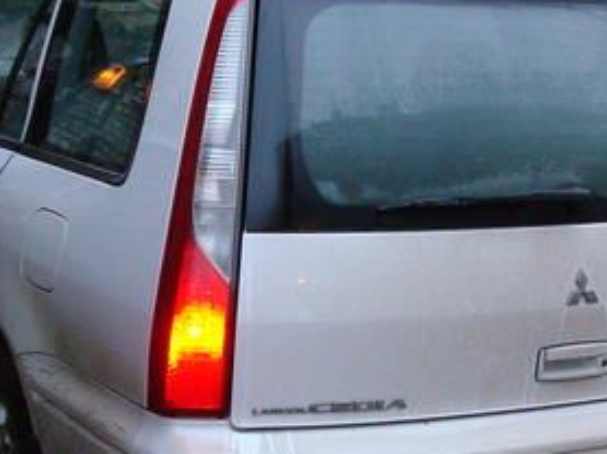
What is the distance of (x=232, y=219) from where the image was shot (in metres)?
2.81

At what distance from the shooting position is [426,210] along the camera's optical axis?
9.67 feet

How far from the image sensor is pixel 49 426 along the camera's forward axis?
3173 mm

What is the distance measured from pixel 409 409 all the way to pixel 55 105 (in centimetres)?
127

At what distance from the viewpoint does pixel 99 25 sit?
11.6 ft

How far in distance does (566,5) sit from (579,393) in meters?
0.91

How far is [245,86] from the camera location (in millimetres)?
2904

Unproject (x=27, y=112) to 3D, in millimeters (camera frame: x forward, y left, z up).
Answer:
(3683, 715, 297)

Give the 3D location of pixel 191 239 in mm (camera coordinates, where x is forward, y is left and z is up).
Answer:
(2813, 222, -24)

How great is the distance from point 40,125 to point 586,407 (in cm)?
151

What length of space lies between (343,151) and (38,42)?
1.21 metres

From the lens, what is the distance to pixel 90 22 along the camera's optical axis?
359 cm

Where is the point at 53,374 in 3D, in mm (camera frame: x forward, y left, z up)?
(3167, 558, -329)

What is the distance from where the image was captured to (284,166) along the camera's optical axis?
2863 millimetres

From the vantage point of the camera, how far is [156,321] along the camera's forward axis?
281 centimetres

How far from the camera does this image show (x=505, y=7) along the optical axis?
325 centimetres

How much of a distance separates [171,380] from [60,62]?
117 centimetres

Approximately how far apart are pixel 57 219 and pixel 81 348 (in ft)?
1.13
